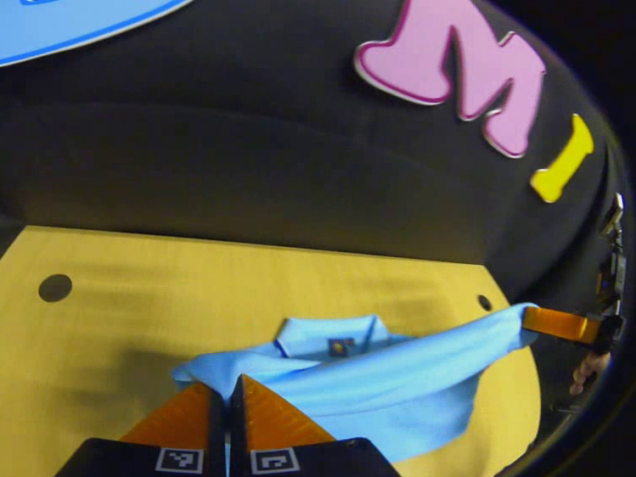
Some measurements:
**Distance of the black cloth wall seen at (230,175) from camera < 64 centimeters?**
yes

